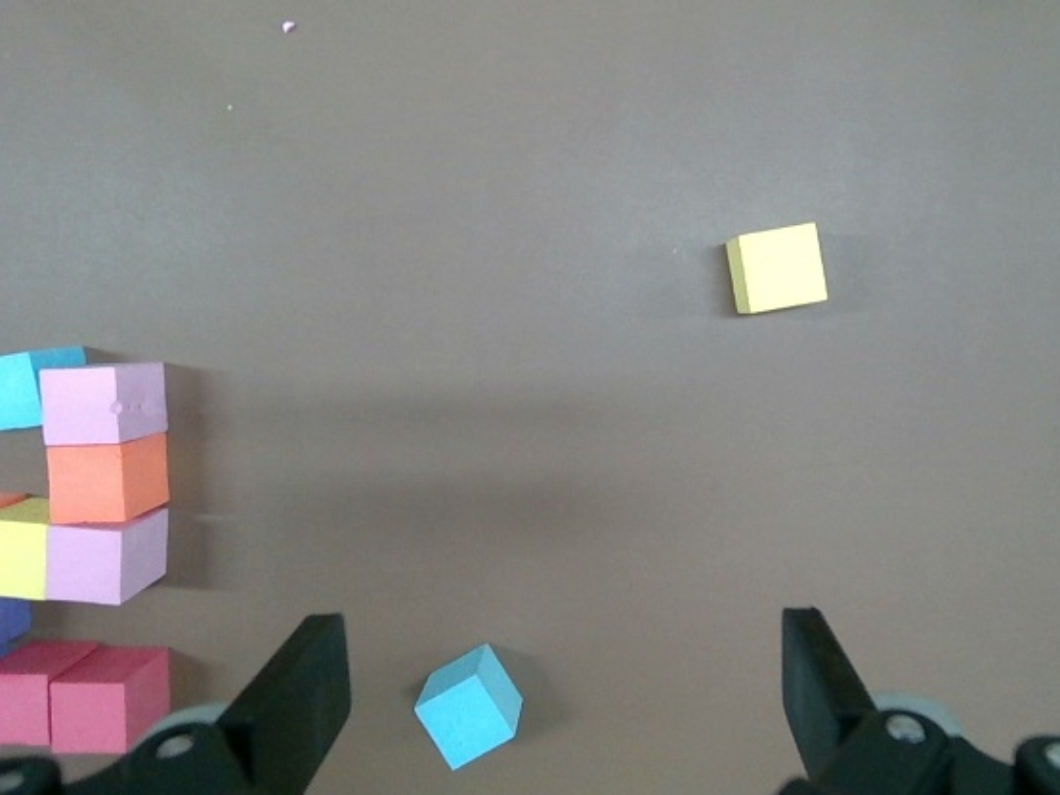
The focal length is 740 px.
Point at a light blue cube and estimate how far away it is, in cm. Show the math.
Position in the image: (468, 706)
Edge pixels: (428, 733), (510, 681)
Size in pixels = sqrt((510 - 428)**2 + (733 - 681)**2) = 97 px
Actual size ~ 7.5 cm
Distance from the camera = focal length * actual size / size in pixels = 740 * 7.5 / 97 = 57.2 cm
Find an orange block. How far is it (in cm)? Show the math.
Position in the image: (107, 482)
Edge pixels: (105, 446), (114, 522)
Size in pixels = sqrt((114 - 105)**2 + (522 - 446)**2) = 77 px
Actual size ~ 6.0 cm
Distance from the camera = focal length * actual size / size in pixels = 740 * 6.0 / 77 = 57.7 cm
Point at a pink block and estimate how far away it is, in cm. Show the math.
Position in the image: (111, 696)
Edge pixels: (109, 648), (109, 752)
Size in pixels = 752 - 648 = 104 px
Actual size ~ 8.1 cm
Distance from the camera = focal length * actual size / size in pixels = 740 * 8.1 / 104 = 57.6 cm
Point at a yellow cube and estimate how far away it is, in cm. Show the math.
Position in the image: (774, 262)
Edge pixels: (770, 229), (783, 306)
Size in pixels = sqrt((783 - 770)**2 + (306 - 229)**2) = 78 px
Actual size ~ 5.8 cm
Distance from the camera = focal length * actual size / size in pixels = 740 * 5.8 / 78 = 55.0 cm
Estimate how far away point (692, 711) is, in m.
0.642
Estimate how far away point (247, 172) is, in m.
0.613
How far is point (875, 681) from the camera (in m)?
0.638
